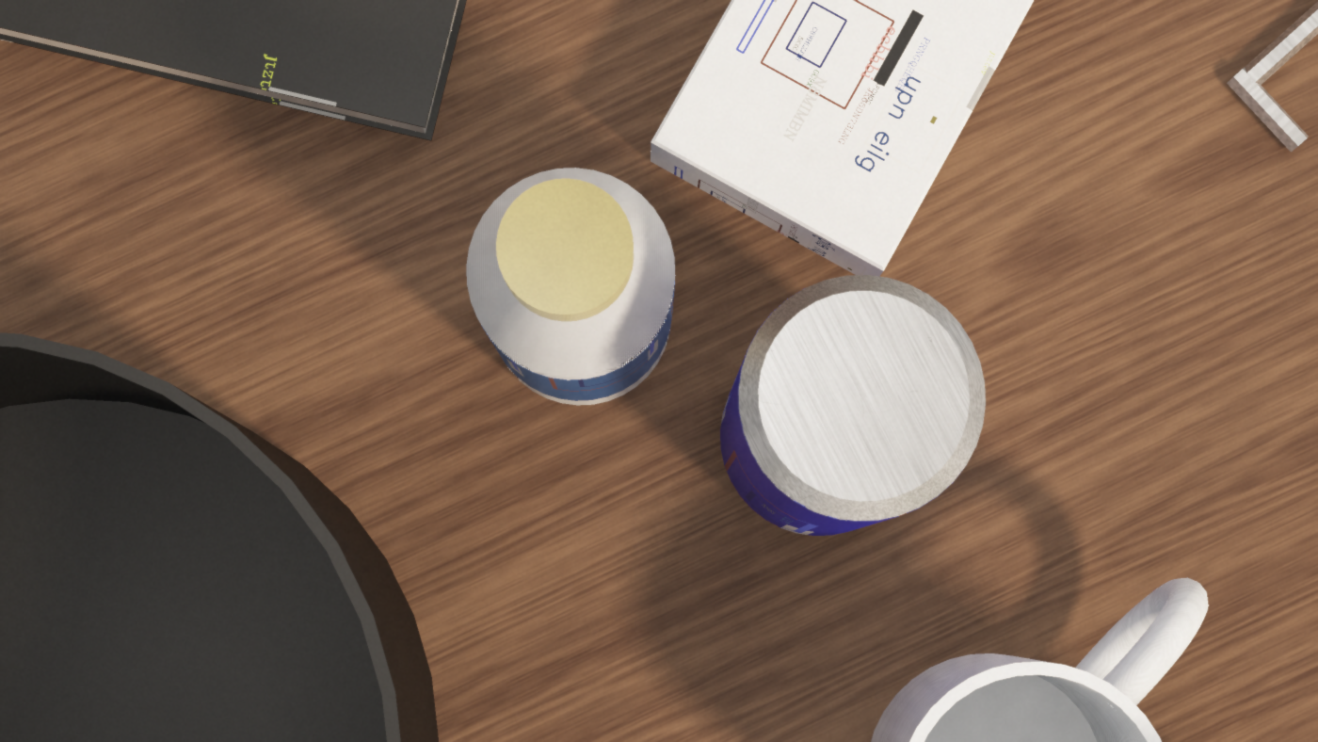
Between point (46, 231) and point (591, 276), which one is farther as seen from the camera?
point (46, 231)

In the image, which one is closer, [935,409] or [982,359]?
[935,409]

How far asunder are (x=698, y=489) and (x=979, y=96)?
129mm

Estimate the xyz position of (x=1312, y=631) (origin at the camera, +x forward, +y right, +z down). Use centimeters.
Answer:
(61.4, 17.6, 7.0)

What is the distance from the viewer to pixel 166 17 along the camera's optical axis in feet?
2.001

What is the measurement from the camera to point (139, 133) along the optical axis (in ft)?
2.054

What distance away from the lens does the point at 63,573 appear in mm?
610

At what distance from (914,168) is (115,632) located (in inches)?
9.65

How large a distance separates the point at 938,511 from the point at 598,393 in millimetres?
101

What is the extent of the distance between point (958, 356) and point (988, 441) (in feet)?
0.449

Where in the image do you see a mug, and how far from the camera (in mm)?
(1052, 698), 608 mm

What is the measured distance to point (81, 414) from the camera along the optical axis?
614 mm

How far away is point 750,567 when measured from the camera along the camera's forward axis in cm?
61.5

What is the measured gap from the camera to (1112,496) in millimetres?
618

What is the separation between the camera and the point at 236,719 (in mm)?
607

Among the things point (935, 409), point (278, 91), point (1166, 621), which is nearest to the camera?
point (935, 409)

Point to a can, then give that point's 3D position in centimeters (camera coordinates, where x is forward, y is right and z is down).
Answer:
(852, 407), at (48.5, 4.1, 0.8)

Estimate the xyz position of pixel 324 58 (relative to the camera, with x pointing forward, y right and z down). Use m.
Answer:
(0.609, -0.089, -0.083)

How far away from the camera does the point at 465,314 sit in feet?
2.039
